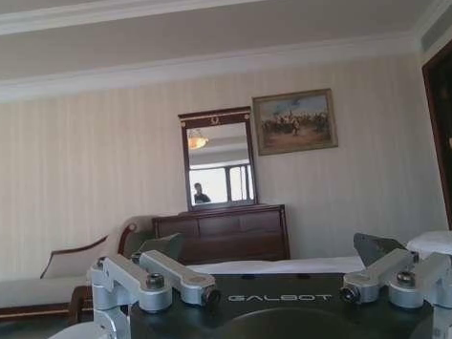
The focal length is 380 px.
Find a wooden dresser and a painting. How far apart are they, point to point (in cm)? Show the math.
Wooden dresser: at (249, 231), depth ≈ 328.5 cm
Painting: at (294, 121), depth ≈ 386.8 cm
Offset across the image ≈ 111.0 cm
Depth offset = 386.8 - 328.5 = 58.3 cm
Total distance = √(offset across the image² + depth offset²) = √(111.0² + 58.3²) = 125.4 cm
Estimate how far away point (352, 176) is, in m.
3.773
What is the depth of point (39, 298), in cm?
302.6
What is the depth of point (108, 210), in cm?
386.5
